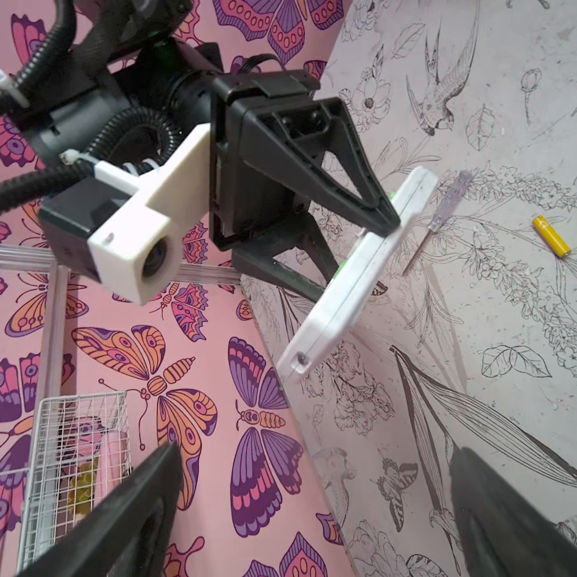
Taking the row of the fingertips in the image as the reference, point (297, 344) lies above it.
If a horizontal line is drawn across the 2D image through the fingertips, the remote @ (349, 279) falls above it.
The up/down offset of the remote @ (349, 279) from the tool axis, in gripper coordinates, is 30 millimetres up.
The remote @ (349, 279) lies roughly 65 millimetres from the fingertips.
